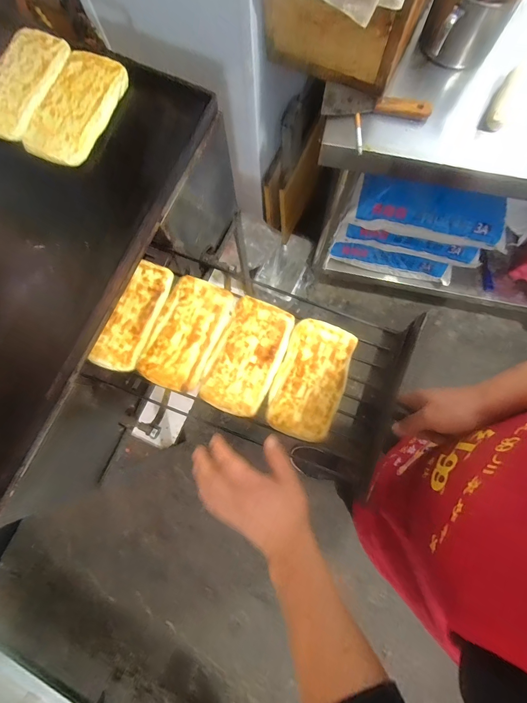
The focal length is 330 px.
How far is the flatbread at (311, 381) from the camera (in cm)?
47.0
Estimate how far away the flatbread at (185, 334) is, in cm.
48.4
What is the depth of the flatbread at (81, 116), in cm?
46.9
